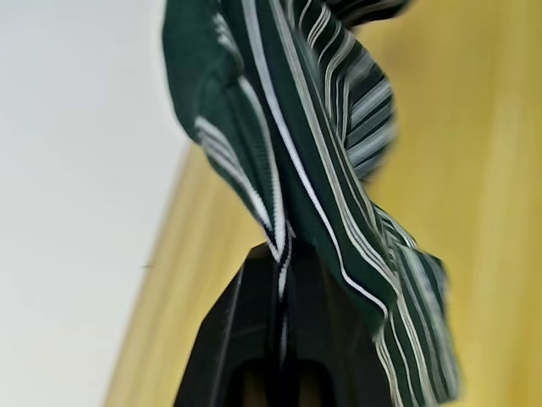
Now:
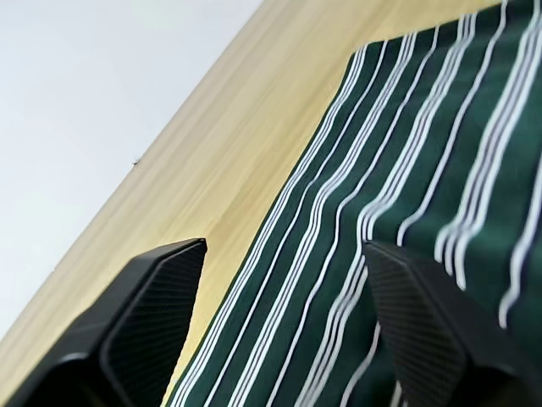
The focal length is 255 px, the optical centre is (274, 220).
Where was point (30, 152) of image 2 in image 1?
[79, 304]
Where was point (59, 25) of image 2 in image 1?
[66, 187]
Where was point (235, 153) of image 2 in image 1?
hidden
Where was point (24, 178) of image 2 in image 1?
[81, 330]
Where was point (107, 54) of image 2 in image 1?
[114, 191]
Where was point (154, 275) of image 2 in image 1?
on the gripper
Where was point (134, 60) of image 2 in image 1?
[137, 186]
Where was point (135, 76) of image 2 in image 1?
[143, 198]
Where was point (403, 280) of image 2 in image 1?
on the gripper
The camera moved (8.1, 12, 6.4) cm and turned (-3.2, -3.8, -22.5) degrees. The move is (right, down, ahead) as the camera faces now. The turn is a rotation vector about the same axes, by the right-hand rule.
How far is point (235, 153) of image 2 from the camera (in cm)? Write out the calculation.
Same point in image 1: hidden, so can't triangulate
Depth ≈ 28.9 cm
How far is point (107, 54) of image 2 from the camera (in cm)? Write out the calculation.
Same point in image 1: (114, 191)
Lens distortion: small
With the camera's turn undone = (114, 191) rotated by (3.2, 3.8, 22.5) degrees = (159, 123)
Parallax in y = 123 - 54 = 69 px
Pixels from centre = 123 - 220 = -97 px
Depth = (focal length · move down - pixels from centre · move ahead) / parallax = (255 · 12 - (-97) · 6.4) / 69 = (3060 - (-620.8)) / 69 = 3680.8 / 69 = 53.3 cm
